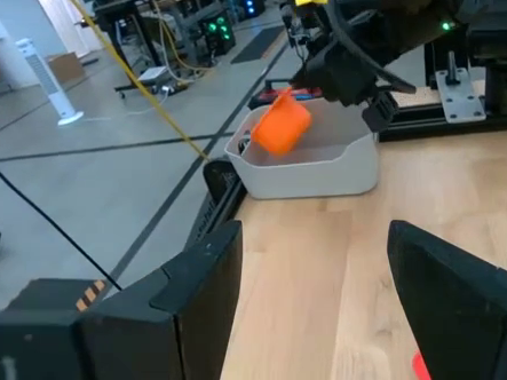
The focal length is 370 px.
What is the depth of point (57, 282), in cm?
181.5
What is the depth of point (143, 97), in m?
4.09
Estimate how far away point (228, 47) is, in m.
4.81
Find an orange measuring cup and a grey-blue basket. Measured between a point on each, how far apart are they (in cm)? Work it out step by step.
Orange measuring cup: at (280, 126), depth: about 49.5 cm
Grey-blue basket: at (313, 166), depth: about 45.3 cm
Gap across the image: about 6.7 cm
Depth gap = 49.5 - 45.3 = 4.2 cm
Total distance = sqrt(gap across the image^2 + depth gap^2) = sqrt(6.7^2 + 4.2^2) = 7.9 cm
